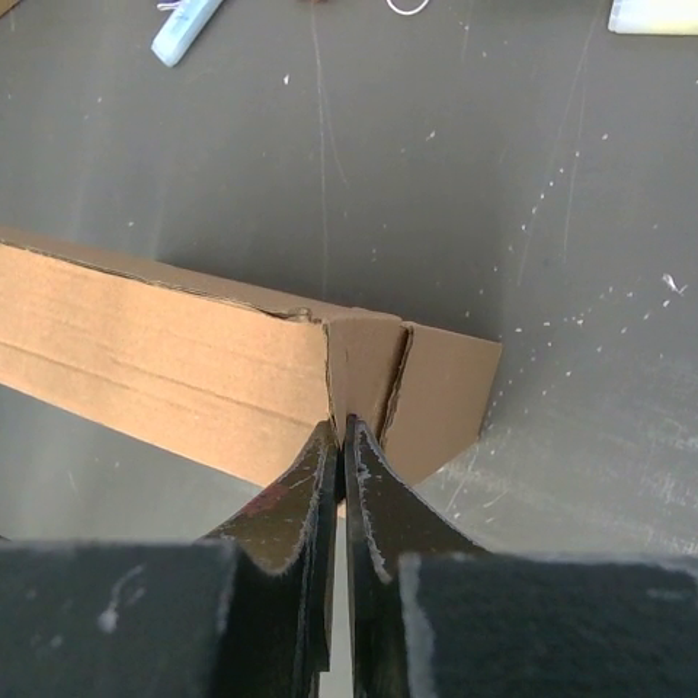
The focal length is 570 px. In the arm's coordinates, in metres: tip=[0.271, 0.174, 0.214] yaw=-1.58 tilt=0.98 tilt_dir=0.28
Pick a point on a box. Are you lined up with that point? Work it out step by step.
Box: pixel (220, 371)
Going straight down, the gripper lands at: (427, 415)
Error right in the picture ≈ -0.047 m
Error up in the picture ≈ 0.016 m
Picture right, in the arm's axes = (cos(yaw), sin(yaw)) = (cos(-1.58), sin(-1.58)) = (-0.009, -1.000)
Picture up, in the arm's axes = (-sin(yaw), cos(yaw)) = (1.000, -0.009)
Move = error right * picture right + error up * picture up = -0.047 * (-0.009, -1.000) + 0.016 * (1.000, -0.009) = (0.016, 0.047) m
Target = tip + move = (0.271, 0.174) + (0.016, 0.047) = (0.287, 0.221) m
Length of the move = sqrt(0.016^2 + 0.047^2) = 0.050 m
Lined up (within 0.02 m)? 0.050 >= 0.02, so no
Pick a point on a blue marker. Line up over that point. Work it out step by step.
Blue marker: pixel (188, 29)
Going straight down, the gripper lands at: (427, 415)
Error right in the picture ≈ -0.197 m
Error up in the picture ≈ 0.261 m
Picture right, in the arm's axes = (cos(yaw), sin(yaw)) = (cos(-1.58), sin(-1.58)) = (-0.009, -1.000)
Picture up, in the arm's axes = (-sin(yaw), cos(yaw)) = (1.000, -0.009)
Move = error right * picture right + error up * picture up = -0.197 * (-0.009, -1.000) + 0.261 * (1.000, -0.009) = (0.263, 0.195) m
Target = tip + move = (0.271, 0.174) + (0.263, 0.195) = (0.534, 0.369) m
Length of the move = sqrt(0.263^2 + 0.195^2) = 0.327 m
Lined up before the move (within 0.02 m)? 0.327 >= 0.02, so no
